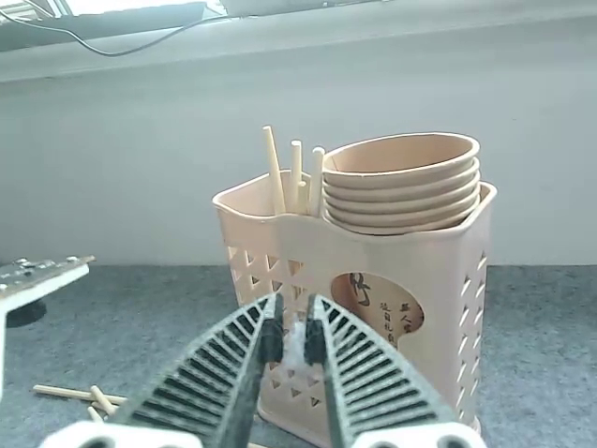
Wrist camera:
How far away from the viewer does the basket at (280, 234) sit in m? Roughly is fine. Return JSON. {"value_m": 0.22}
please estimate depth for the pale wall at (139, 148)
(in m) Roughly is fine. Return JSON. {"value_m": 0.51}
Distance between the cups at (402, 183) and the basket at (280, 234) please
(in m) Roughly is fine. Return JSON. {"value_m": 0.07}
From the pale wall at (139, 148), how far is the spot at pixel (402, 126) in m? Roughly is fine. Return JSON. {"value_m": 0.31}
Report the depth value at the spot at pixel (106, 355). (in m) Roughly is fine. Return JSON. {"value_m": 0.39}
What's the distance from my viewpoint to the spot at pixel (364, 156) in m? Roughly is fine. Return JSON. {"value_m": 0.23}
